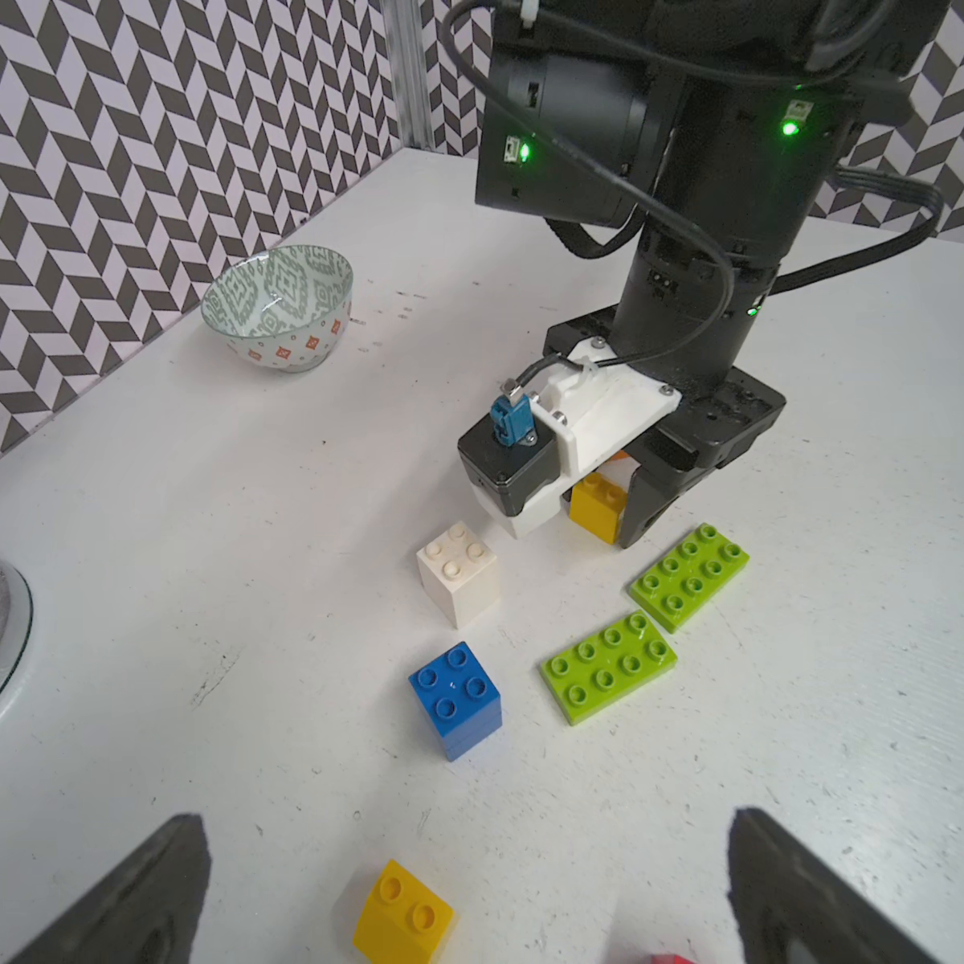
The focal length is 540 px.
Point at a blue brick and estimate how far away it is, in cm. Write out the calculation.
Location: (453, 688)
Edges: (430, 718), (489, 680)
Apparent span = √((489 − 430)² + (718 − 680)²) = 70 px
Actual span ≈ 3.1 cm
Depth = focal length × actual span ÷ apparent span = 540 × 3.1 ÷ 70 = 23.9 cm
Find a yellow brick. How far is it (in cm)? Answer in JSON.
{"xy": [405, 918], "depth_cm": 21.1}
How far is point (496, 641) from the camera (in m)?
0.29
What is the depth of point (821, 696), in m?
0.26
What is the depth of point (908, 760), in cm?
24.2
